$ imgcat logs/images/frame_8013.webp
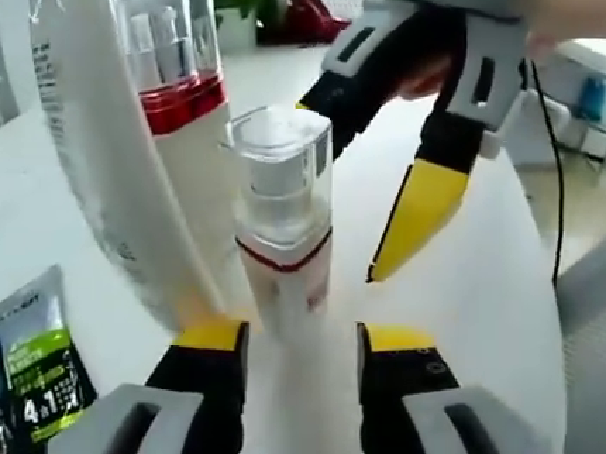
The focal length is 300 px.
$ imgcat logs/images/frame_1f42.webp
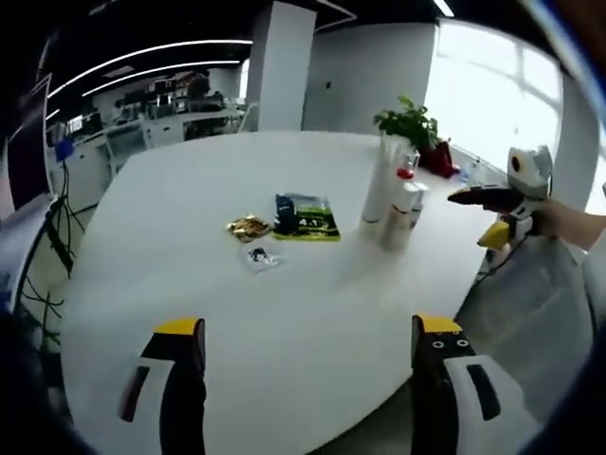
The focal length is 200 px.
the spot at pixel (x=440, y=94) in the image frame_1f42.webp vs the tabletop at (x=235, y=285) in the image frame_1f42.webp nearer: the tabletop at (x=235, y=285) in the image frame_1f42.webp
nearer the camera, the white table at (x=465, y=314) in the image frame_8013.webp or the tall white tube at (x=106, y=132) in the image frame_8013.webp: the tall white tube
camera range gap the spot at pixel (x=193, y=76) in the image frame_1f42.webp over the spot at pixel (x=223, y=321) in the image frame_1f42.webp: 270.9 cm
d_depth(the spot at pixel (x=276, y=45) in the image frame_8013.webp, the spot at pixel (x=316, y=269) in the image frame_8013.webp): 63.9 cm
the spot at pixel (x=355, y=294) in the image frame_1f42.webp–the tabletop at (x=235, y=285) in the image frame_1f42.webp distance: 16.4 cm
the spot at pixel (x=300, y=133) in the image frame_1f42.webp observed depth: 111.8 cm
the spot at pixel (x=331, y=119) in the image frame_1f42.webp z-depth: 304.2 cm
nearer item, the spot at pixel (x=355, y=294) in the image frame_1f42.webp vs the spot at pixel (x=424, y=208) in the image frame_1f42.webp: the spot at pixel (x=355, y=294) in the image frame_1f42.webp
